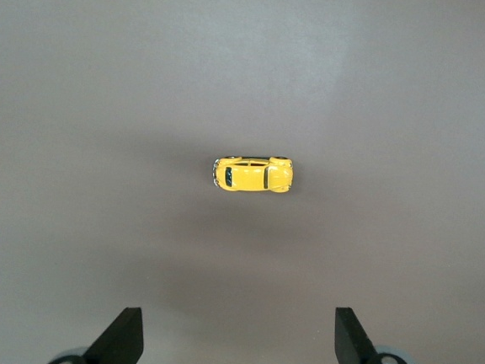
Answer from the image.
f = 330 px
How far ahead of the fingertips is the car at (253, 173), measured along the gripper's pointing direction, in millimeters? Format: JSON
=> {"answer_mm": 267}
